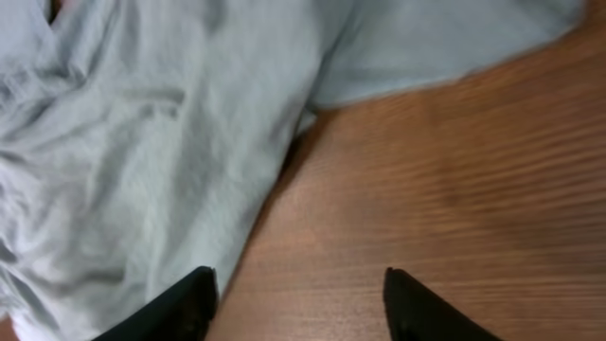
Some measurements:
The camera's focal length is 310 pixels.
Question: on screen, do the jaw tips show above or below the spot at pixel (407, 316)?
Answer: In the 2D image, the jaw tips are above the spot at pixel (407, 316).

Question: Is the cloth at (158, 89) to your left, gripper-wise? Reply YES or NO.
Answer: YES

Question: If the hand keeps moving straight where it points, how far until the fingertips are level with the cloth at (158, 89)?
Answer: 144 mm in the pointing direction.

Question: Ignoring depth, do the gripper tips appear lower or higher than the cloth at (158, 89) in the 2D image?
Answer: In the 2D image, the gripper tips appear lower than the cloth at (158, 89).

